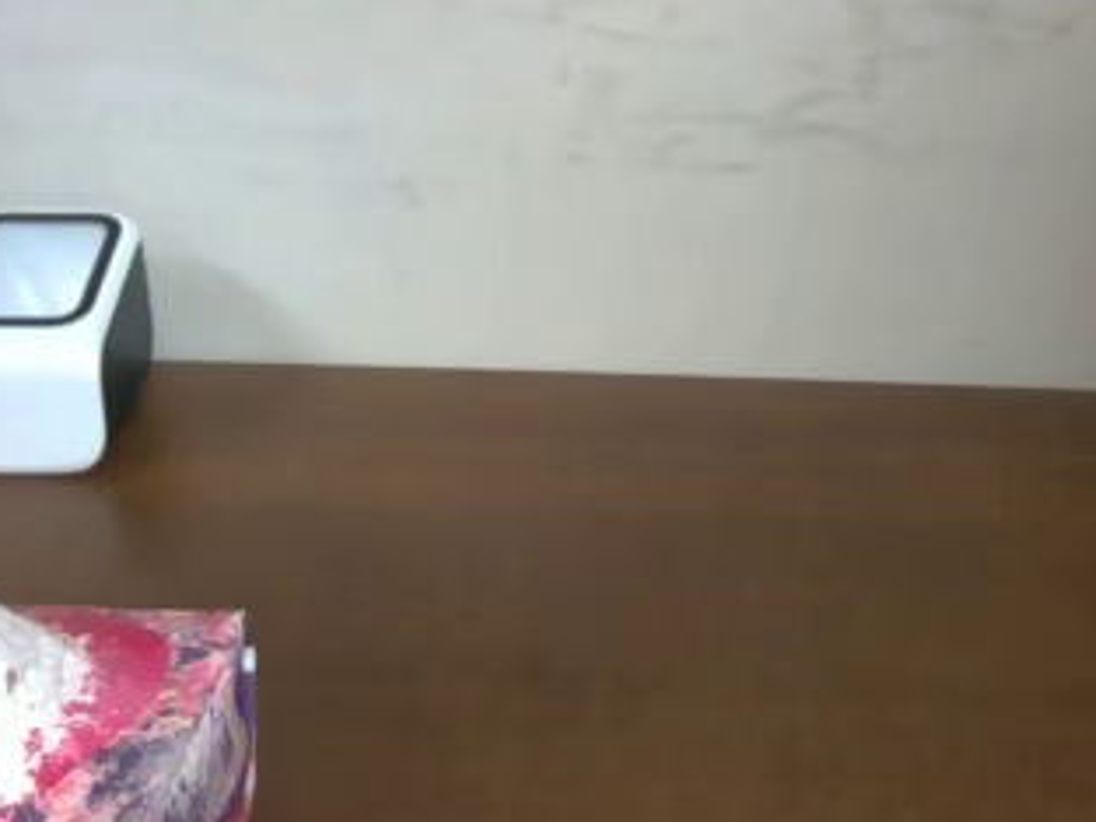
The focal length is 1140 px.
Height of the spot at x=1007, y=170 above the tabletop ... 5 inches
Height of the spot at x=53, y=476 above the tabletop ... 0 inches
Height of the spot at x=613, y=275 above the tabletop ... 2 inches
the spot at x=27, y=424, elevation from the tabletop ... 1 inch
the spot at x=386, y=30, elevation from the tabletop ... 7 inches
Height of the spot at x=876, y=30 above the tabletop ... 7 inches
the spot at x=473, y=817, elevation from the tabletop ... 0 inches
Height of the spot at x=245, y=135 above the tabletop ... 5 inches
